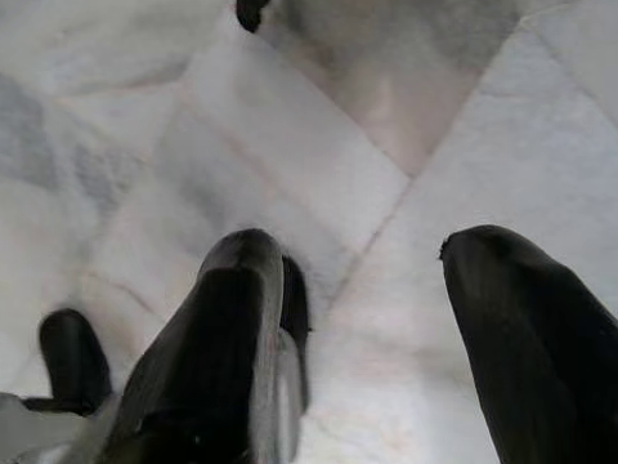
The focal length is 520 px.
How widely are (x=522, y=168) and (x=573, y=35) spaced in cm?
17.7

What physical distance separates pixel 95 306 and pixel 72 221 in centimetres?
11.3

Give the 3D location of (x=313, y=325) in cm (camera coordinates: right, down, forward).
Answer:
(0.5, 11.5, 65.1)

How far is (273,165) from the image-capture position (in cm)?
64.9

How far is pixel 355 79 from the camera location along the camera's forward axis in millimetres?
647

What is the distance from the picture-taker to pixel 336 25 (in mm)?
646

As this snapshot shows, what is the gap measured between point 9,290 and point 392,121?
0.535 m

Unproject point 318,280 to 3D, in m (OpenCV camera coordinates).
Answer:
(0.011, 0.059, 0.649)

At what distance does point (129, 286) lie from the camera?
65.5 cm

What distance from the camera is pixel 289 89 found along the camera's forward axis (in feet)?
2.126

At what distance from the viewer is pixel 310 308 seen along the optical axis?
651 millimetres

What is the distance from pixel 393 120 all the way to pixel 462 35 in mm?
138

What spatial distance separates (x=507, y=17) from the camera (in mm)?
642

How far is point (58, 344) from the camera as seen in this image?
63.1cm

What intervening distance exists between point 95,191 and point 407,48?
0.435 meters

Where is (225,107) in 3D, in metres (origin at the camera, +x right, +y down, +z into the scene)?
(-0.106, -0.158, 0.648)

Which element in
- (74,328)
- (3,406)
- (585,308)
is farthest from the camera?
(74,328)

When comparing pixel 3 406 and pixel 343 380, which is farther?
pixel 343 380

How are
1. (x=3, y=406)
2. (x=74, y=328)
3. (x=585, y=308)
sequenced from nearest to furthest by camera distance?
(x=585, y=308), (x=3, y=406), (x=74, y=328)

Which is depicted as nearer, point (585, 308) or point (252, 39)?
point (585, 308)

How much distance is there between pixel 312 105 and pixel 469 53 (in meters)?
0.206

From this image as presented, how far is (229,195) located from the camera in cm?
65.0

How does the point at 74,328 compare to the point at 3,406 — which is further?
the point at 74,328
